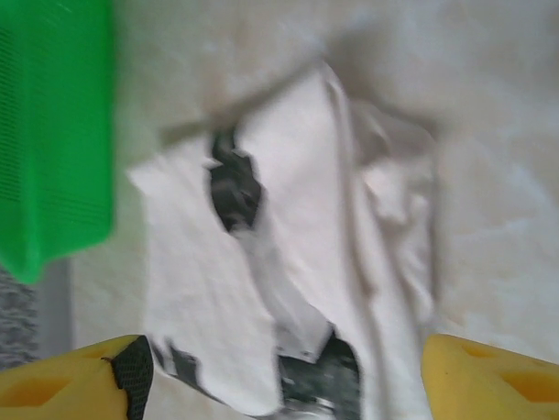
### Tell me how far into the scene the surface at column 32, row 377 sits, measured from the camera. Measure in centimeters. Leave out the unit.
7.1

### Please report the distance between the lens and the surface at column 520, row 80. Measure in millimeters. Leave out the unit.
163

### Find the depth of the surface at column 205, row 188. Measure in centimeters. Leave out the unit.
27.7

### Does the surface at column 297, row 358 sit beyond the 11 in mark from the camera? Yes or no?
No

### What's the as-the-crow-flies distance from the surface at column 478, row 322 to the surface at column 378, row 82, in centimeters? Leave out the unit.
14.2

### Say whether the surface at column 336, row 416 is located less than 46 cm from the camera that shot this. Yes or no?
Yes

